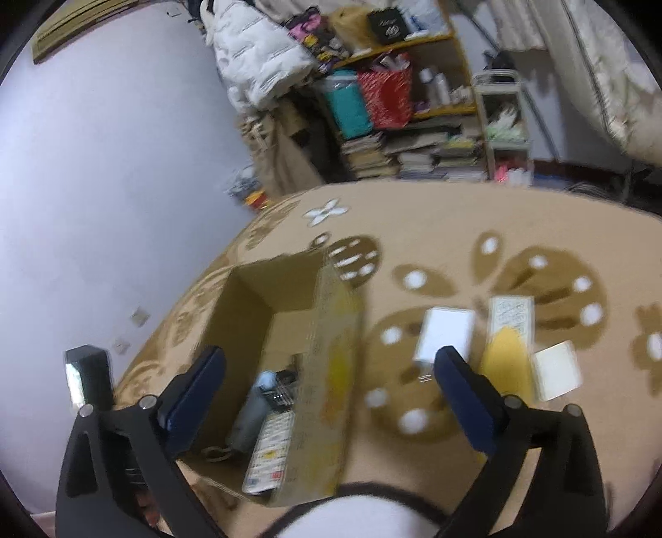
Depth-wise, pixel 461,145 or pixel 520,209: which comes first?
A) pixel 520,209 B) pixel 461,145
Answer: A) pixel 520,209
Quick one: pixel 224,411 or pixel 249,167, which is farther out from the camera?
A) pixel 224,411 B) pixel 249,167
Answer: B) pixel 249,167
Would pixel 277,218 be more than 1000 mm from the camera in this shot?
A) Yes B) No
Answer: B) No
When you look at this photo, can you tell me which of the two, pixel 401,277 or pixel 218,199, is positioned farther away from the camera that took it?
A) pixel 218,199 B) pixel 401,277
Answer: A) pixel 218,199
What's the straight distance from pixel 218,199 over to pixel 461,145?
A) 603 mm B) 294 mm C) 1237 mm D) 2539 mm
Answer: C) 1237 mm
